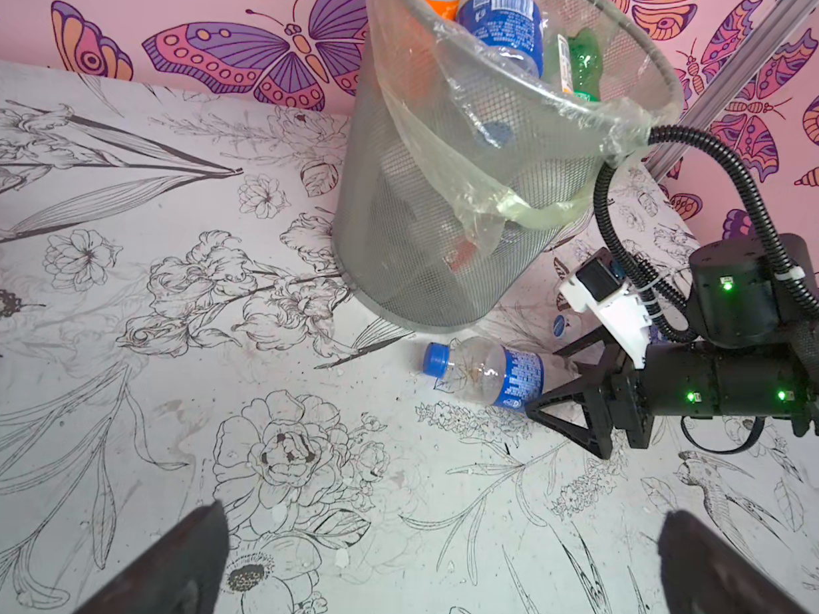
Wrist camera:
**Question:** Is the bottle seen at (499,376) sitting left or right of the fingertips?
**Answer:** Right.

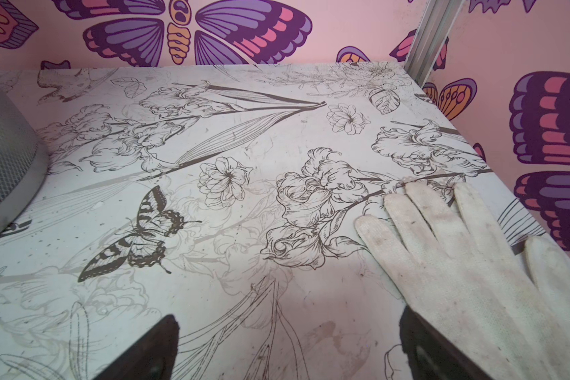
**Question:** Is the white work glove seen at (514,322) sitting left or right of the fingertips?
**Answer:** Right.

